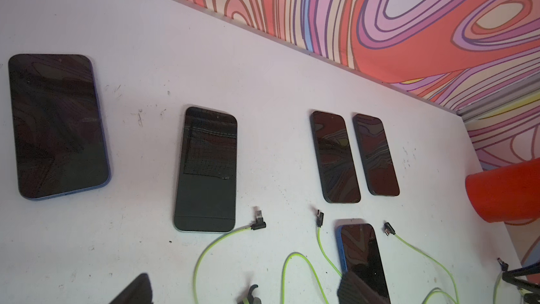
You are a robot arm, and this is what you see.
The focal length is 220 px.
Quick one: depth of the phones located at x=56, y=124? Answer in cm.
21.9 centimetres
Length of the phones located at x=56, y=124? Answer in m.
0.149 metres
